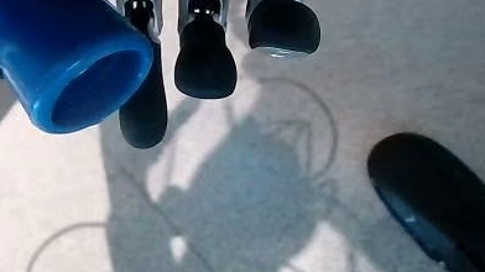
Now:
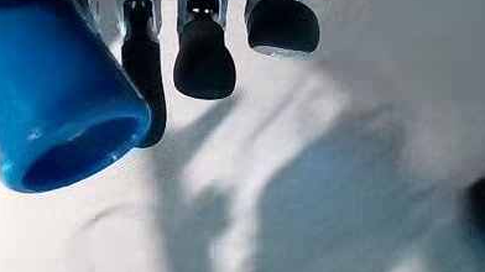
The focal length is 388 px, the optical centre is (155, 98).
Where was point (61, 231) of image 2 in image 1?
[8, 267]
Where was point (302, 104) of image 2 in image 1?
[239, 108]
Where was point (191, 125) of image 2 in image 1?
hidden
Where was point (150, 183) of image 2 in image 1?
[100, 202]
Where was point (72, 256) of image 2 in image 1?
out of view
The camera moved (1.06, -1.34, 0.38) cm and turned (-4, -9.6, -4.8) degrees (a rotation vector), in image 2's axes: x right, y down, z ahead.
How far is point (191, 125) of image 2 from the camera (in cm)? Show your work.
Same point in image 1: hidden, so can't triangulate
Depth ≈ 43.0 cm
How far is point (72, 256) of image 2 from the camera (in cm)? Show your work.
Same point in image 1: out of view, so can't triangulate
Depth ≈ 45.0 cm
